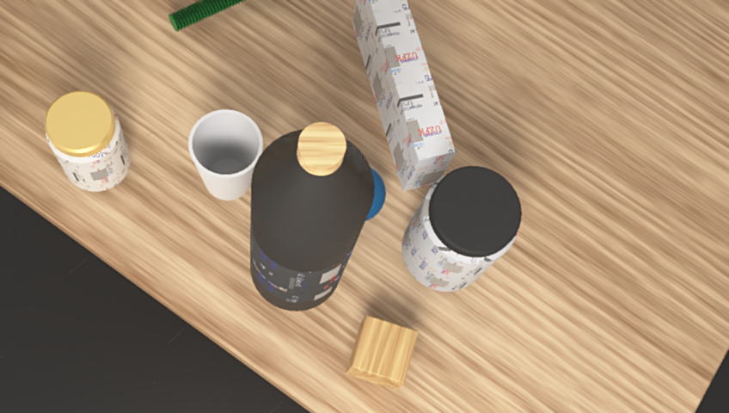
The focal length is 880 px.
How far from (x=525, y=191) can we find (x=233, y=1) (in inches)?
14.07

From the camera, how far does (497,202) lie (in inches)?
29.19

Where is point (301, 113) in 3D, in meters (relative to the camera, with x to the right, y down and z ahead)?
(-0.064, -0.095, 0.891)

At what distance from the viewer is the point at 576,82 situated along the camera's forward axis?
3.094ft

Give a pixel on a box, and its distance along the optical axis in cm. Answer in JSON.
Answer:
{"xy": [403, 91], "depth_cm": 81.6}

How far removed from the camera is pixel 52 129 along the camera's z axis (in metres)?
0.747

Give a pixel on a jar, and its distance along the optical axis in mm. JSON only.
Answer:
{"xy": [88, 140], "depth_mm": 747}

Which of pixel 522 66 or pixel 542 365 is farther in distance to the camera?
pixel 522 66

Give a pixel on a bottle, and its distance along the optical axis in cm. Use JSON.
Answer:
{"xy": [306, 214], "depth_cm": 58.8}

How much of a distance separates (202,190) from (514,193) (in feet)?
1.001

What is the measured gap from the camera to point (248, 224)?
0.848m

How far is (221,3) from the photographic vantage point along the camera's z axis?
892 mm

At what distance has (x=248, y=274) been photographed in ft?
2.733

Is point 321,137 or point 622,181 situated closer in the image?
point 321,137

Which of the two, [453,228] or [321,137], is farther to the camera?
[453,228]

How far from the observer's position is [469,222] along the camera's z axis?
2.404 feet

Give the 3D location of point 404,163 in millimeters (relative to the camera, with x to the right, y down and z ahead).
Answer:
(39, -41, 847)

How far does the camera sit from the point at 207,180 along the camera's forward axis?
0.793 m

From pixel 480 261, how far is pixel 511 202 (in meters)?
0.056

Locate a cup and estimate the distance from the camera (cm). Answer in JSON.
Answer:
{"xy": [225, 151], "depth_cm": 85.0}

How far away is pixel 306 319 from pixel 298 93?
0.768 feet
